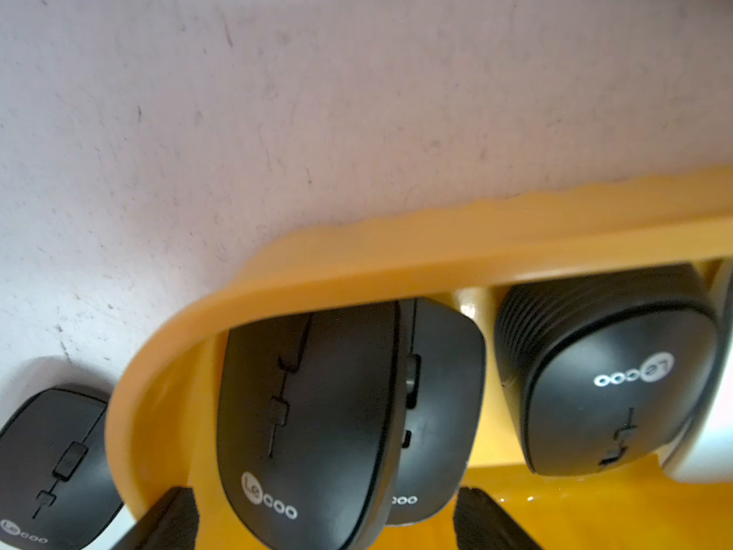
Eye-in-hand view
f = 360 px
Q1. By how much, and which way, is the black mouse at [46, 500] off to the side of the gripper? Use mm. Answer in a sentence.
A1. For the fingers to line up with the black mouse at [46, 500], the hand should shift 115 mm left.

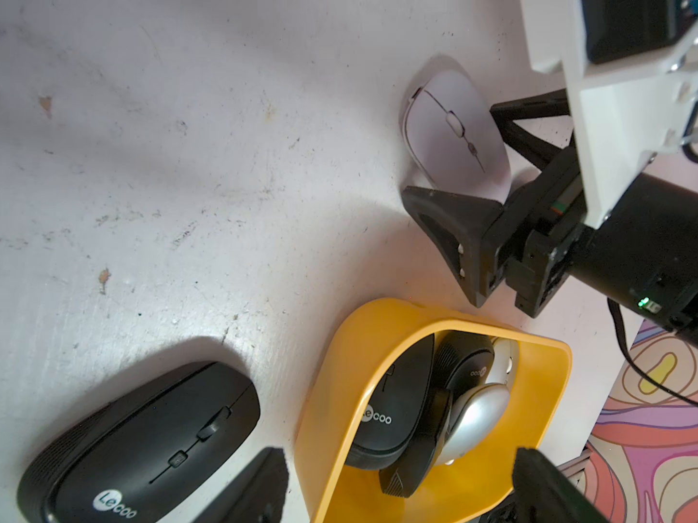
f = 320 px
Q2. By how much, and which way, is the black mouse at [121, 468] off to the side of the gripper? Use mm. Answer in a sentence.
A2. For the fingers to line up with the black mouse at [121, 468], the hand should shift 120 mm left.

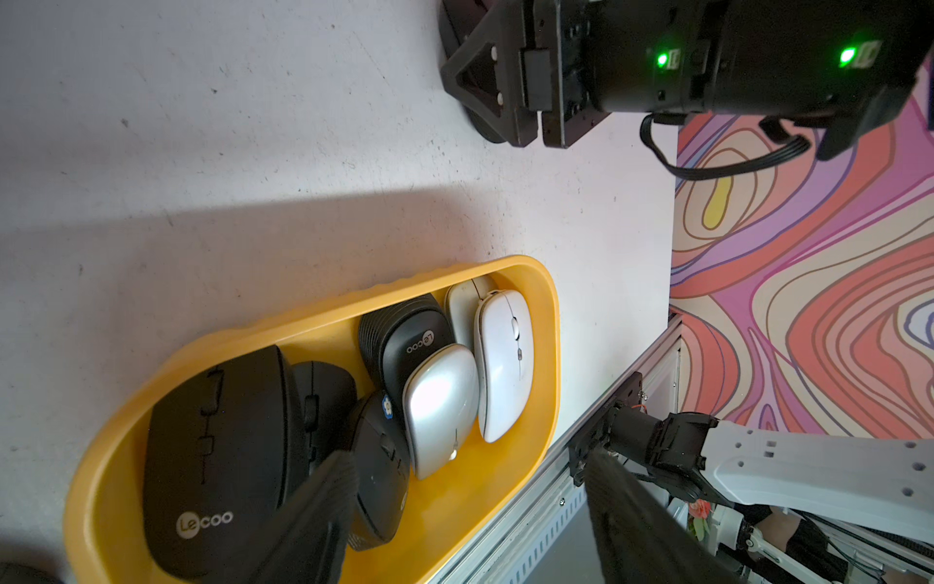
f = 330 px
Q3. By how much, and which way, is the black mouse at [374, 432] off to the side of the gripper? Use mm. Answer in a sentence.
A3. For the fingers to line up with the black mouse at [374, 432], the hand should shift 49 mm left.

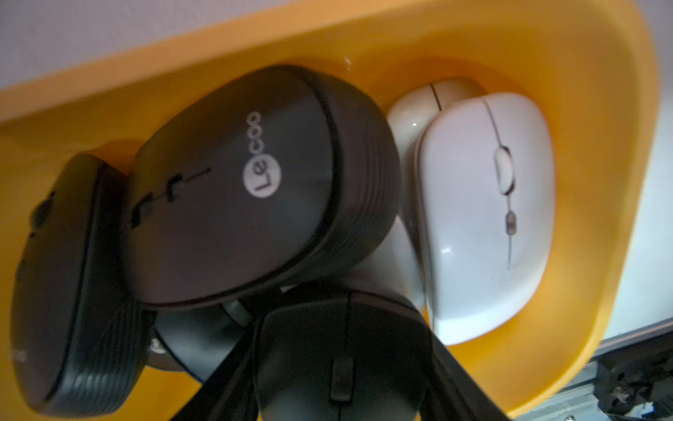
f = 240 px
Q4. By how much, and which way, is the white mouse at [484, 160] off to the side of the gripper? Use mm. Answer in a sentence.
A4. For the fingers to line up with the white mouse at [484, 160], the hand should shift 56 mm right.

